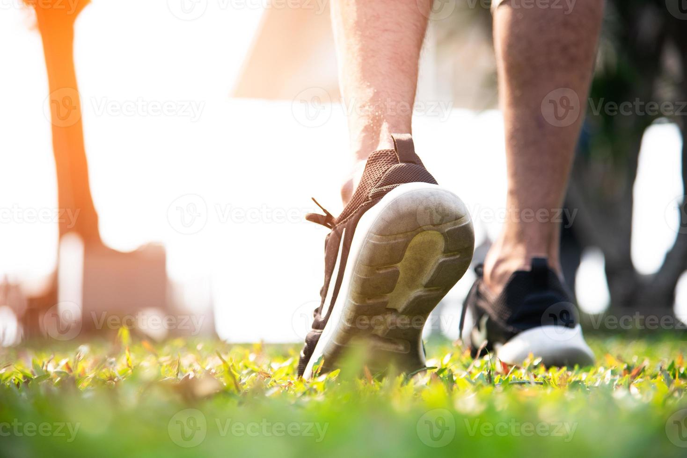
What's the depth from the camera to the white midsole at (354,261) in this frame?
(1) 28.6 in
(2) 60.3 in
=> (1)
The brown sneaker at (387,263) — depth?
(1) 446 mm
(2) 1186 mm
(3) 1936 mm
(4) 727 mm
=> (4)
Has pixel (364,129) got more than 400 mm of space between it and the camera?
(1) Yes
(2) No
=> (1)
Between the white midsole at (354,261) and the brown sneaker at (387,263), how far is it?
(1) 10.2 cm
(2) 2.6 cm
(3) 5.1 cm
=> (2)
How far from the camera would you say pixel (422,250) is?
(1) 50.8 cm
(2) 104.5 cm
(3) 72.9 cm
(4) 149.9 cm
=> (3)
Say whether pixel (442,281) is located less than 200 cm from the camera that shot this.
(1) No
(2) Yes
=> (2)
